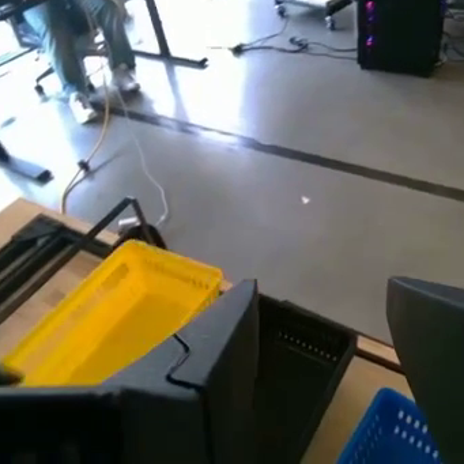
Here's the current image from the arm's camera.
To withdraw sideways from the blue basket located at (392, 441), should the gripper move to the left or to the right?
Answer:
Left
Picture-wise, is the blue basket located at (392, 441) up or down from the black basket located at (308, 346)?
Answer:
Down
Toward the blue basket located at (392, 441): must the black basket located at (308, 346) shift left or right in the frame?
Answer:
Right
